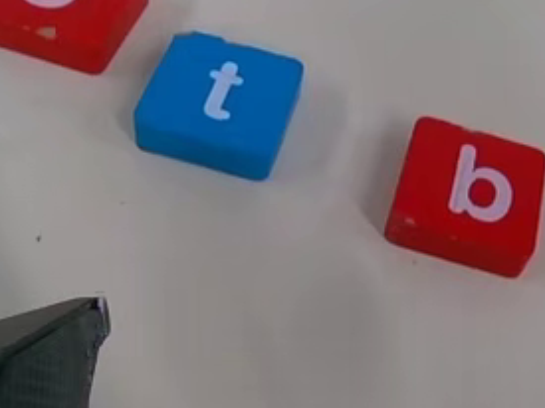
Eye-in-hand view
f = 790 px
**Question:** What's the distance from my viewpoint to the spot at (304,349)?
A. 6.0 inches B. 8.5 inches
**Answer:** A. 6.0 inches

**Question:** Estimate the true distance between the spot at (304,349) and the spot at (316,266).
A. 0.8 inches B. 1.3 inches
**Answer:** A. 0.8 inches

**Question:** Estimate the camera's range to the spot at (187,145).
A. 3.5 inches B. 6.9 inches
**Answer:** B. 6.9 inches

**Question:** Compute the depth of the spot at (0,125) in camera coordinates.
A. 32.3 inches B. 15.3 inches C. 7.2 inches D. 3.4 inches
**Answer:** C. 7.2 inches

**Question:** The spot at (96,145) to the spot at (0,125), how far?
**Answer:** 0.9 inches.

